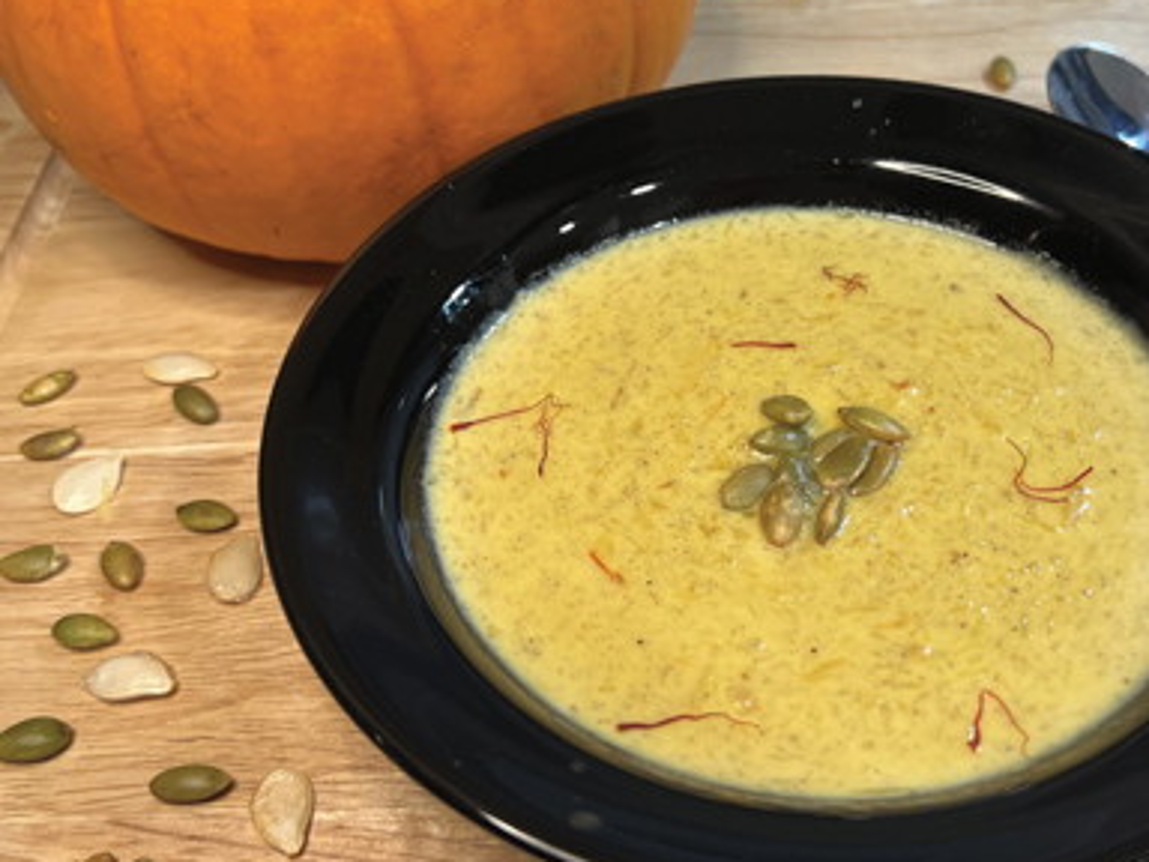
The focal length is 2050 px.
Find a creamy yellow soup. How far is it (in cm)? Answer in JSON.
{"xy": [917, 564], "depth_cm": 37.8}
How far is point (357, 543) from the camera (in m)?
0.368
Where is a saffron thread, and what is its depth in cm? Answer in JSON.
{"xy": [540, 423], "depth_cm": 40.9}
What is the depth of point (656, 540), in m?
0.384
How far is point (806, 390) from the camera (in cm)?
41.3
